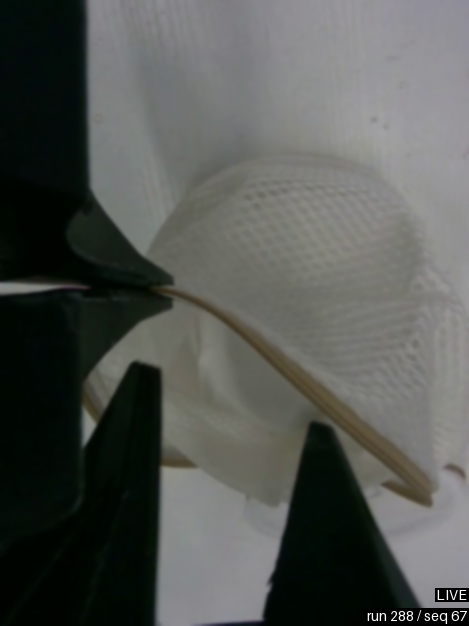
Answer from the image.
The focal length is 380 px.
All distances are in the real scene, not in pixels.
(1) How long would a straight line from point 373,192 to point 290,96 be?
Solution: around 71 mm
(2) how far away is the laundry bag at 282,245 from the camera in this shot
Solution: around 149 mm
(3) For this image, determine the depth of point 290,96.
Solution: around 187 mm
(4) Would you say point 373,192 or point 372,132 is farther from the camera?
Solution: point 372,132
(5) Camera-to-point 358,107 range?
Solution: around 186 mm
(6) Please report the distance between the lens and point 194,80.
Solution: around 189 mm
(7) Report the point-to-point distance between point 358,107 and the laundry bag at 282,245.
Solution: around 94 mm
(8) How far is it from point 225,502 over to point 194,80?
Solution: around 321 mm
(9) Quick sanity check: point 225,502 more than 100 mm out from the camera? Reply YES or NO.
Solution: YES
